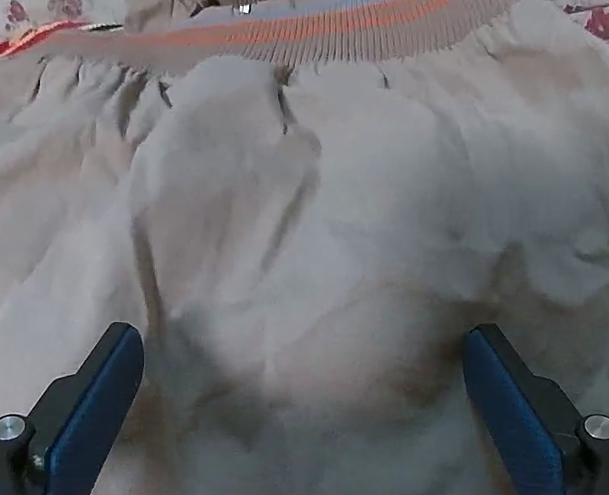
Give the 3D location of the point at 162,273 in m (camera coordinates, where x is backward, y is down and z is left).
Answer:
(-0.134, 0.008, 0.042)

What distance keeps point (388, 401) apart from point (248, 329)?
0.04 metres

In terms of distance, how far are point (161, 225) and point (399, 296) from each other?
0.07 metres

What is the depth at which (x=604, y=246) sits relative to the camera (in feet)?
0.41

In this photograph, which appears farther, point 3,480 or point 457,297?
point 457,297

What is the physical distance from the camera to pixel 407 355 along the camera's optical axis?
11.9 cm

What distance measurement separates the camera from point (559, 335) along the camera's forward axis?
0.12 m

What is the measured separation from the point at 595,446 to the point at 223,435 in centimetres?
8.8

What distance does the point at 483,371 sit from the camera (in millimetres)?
105

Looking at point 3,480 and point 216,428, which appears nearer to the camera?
point 3,480

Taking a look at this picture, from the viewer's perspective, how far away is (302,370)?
120mm

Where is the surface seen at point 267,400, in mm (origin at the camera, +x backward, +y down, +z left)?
(-119, 40, 10)

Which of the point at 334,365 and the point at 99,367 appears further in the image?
the point at 334,365

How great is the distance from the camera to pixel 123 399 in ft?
0.33

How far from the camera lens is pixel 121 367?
0.10 meters

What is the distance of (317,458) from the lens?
11.1 cm

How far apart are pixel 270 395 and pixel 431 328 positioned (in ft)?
0.15
